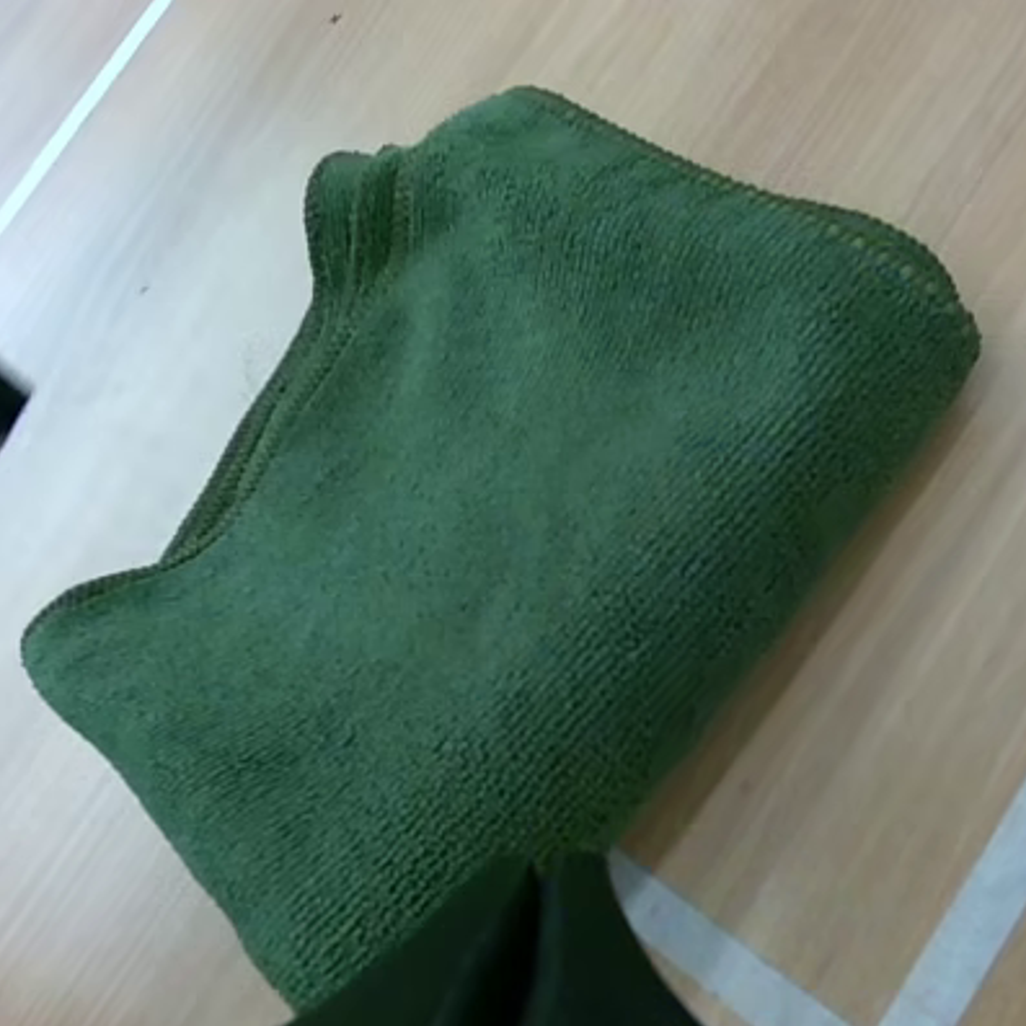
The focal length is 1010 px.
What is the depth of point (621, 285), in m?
0.225
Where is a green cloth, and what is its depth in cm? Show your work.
Location: (595, 386)
Edge pixels: (194, 871), (715, 177)
Apparent size = √((715 − 194)² + (871 − 177)²) = 868 px
Actual size ≈ 19.3 cm
Distance from the camera = focal length × actual size / apparent size = 1010 × 19.3 / 868 = 22.5 cm
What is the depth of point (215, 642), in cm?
24.5
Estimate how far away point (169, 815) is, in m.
0.229
